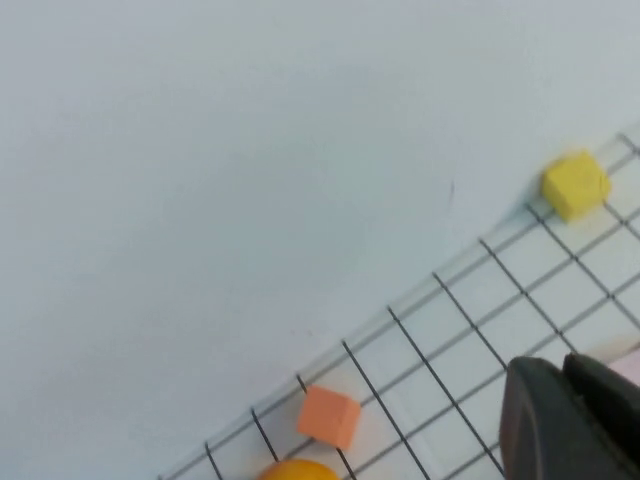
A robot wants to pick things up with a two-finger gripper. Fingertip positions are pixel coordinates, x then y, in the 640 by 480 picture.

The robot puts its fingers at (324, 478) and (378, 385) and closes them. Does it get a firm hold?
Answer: Yes

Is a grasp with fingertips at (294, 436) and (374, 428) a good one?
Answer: Yes

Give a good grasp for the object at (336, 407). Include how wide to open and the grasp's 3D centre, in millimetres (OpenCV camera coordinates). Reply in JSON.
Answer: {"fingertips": [[298, 459], [368, 385]], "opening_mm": 83, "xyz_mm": [9, 146, 506]}

